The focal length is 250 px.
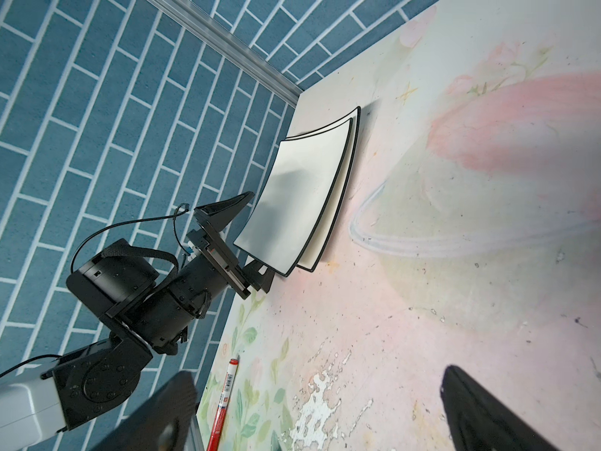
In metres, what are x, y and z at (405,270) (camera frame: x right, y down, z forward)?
(0.102, 0.041, 0.239)

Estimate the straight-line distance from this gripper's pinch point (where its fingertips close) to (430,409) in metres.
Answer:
0.15

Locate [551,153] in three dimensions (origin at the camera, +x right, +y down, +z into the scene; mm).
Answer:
(178, -48, 172)

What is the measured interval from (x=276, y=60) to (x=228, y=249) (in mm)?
459

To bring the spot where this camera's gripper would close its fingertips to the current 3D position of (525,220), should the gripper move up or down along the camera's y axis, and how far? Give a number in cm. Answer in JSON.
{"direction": "up", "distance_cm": 5.8}

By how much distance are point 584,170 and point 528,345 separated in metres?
0.11

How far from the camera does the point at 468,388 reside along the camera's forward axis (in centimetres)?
7.8

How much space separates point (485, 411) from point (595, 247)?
0.14m

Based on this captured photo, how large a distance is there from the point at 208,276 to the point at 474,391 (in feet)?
0.95

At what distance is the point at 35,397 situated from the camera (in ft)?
0.75

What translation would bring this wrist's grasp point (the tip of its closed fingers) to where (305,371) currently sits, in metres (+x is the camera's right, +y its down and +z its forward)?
(0.003, 0.116, 0.217)

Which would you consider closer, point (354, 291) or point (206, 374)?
point (354, 291)

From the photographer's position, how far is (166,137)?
0.53m

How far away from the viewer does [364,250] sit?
0.951 feet

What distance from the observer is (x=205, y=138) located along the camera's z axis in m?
0.57

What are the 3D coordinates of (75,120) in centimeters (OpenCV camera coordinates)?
(-38.2, -16.7, 46.4)

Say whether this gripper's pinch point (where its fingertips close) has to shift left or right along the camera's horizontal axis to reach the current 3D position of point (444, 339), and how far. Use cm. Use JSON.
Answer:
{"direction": "right", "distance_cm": 10.9}

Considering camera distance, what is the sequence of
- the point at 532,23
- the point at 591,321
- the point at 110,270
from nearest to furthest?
the point at 591,321 → the point at 532,23 → the point at 110,270

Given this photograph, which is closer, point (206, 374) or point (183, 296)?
point (183, 296)

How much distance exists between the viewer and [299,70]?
0.58 meters

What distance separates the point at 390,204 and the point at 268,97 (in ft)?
1.58

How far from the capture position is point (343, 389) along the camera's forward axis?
0.25 meters

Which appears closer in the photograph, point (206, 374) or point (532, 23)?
point (532, 23)

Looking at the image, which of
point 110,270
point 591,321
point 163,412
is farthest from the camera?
point 110,270

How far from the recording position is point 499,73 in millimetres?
222

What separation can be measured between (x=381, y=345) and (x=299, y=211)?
21.9cm

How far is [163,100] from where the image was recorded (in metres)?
0.53
